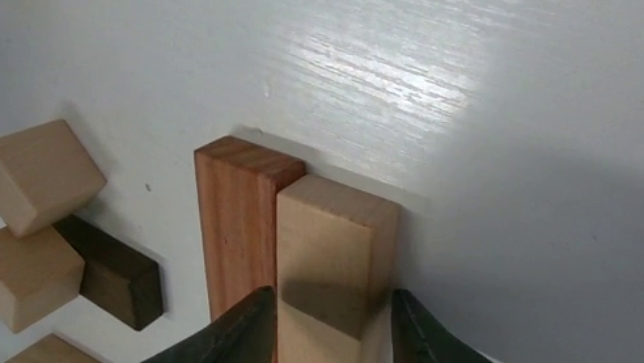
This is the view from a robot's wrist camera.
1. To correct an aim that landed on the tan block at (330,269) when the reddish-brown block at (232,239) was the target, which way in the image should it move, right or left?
left
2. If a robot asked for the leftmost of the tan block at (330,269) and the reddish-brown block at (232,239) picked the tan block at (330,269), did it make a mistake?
yes
